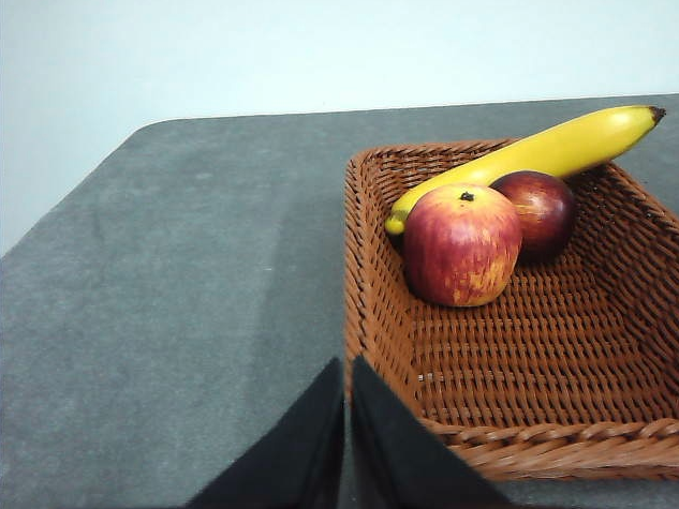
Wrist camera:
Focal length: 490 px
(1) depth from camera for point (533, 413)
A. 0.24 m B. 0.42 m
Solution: A. 0.24 m
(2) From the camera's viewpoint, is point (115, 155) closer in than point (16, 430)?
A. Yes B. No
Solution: B. No
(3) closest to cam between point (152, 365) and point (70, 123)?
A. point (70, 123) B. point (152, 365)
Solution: B. point (152, 365)
